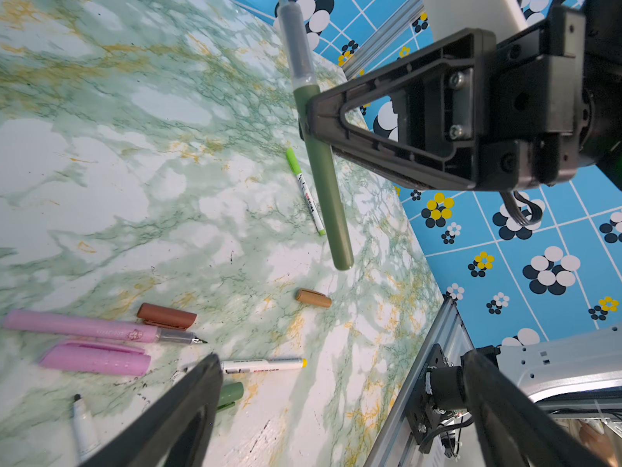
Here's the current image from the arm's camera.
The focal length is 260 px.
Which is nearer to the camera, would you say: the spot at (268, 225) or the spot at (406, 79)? The spot at (406, 79)
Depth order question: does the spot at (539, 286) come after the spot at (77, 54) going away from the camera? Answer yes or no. Yes
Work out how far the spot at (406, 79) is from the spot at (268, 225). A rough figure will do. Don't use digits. Twenty-seven centimetres
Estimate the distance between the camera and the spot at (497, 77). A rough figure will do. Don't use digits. Ten centimetres
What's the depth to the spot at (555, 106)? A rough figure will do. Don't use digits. Nine centimetres
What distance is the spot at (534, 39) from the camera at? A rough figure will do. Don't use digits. Nine centimetres
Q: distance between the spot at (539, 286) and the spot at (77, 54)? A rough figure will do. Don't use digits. Eighty-nine centimetres
